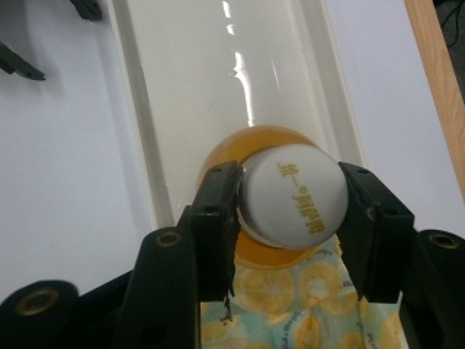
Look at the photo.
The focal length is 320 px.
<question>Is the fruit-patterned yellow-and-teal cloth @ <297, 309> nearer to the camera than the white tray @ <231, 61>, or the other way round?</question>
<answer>fruit-patterned yellow-and-teal cloth</answer>
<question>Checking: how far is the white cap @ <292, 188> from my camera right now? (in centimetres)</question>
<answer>9.0</answer>
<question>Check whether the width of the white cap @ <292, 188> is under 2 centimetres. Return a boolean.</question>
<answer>False</answer>
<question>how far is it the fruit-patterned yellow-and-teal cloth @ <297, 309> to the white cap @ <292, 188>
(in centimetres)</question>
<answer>19.1</answer>
